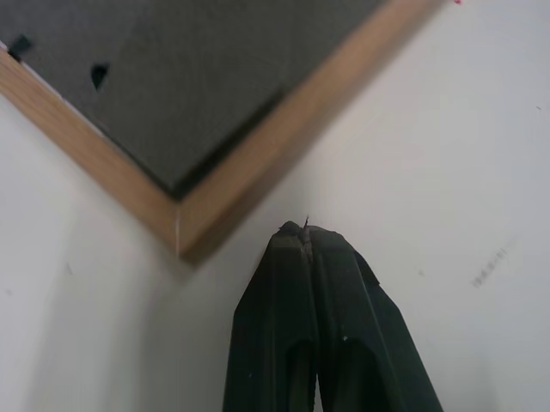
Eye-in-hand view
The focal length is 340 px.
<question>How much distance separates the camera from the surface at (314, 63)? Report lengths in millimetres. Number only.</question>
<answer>110</answer>
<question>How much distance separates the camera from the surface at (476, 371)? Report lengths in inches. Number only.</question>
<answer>3.6</answer>
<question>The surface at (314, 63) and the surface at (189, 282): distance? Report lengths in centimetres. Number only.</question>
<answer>7.9</answer>
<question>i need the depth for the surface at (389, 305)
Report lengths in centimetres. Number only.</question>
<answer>6.8</answer>
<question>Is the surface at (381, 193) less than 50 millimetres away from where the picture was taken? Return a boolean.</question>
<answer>False</answer>
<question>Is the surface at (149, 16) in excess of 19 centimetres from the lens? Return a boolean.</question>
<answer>False</answer>
